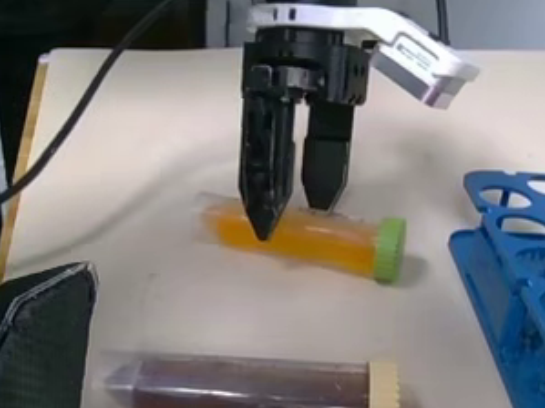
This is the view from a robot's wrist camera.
Of the spot at (540, 241) and the spot at (226, 370), the camera is closer to the spot at (226, 370).
Along the camera's viewing axis, the spot at (274, 341) is 32 cm out.
The camera is separated from the spot at (434, 139) by 56 cm.
In this photo, of the spot at (26, 381) and the spot at (460, 312), the one closer to the camera is the spot at (26, 381).
From the spot at (434, 139) to the spot at (226, 370) it is 35 cm.
Looking through the camera, the spot at (252, 297) is about 35 cm away.
